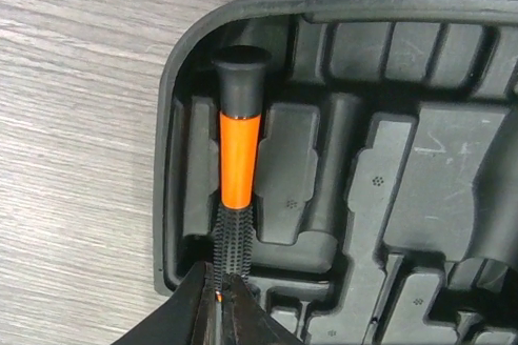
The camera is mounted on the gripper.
Please report the left/right offset of the case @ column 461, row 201 from the gripper. A rough figure will do.
right: 0.08 m
you're the gripper. is the orange-black screwdriver less than 0.1 m from your fingertips?
yes
